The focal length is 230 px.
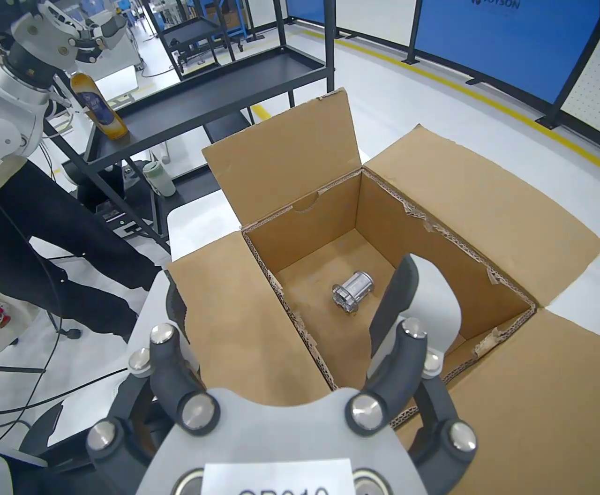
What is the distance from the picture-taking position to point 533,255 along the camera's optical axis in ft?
0.80

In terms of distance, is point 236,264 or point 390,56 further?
point 390,56

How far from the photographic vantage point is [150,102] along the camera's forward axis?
29.67 inches

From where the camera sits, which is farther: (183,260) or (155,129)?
(155,129)

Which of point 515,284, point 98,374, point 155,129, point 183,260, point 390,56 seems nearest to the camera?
point 515,284

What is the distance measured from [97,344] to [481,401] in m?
1.57

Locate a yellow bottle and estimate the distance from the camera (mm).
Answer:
(98, 113), 600 mm

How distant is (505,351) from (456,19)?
2.63 m

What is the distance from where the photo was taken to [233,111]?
64.7 centimetres

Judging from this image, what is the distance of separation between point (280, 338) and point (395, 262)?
279 millimetres

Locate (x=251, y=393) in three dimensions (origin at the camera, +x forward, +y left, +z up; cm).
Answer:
(22.2, 4.4, -14.6)

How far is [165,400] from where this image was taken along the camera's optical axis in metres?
0.06

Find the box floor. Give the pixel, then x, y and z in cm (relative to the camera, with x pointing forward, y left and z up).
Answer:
(318, 272), at (45.1, -4.6, -5.6)

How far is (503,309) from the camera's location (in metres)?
0.26

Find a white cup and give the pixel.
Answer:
[160,177]

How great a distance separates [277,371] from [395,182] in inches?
11.94

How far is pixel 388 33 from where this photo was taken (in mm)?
2188

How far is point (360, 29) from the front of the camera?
2446mm

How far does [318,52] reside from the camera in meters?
2.45

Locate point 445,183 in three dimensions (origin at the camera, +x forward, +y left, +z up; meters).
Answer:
(0.316, -0.214, 0.087)
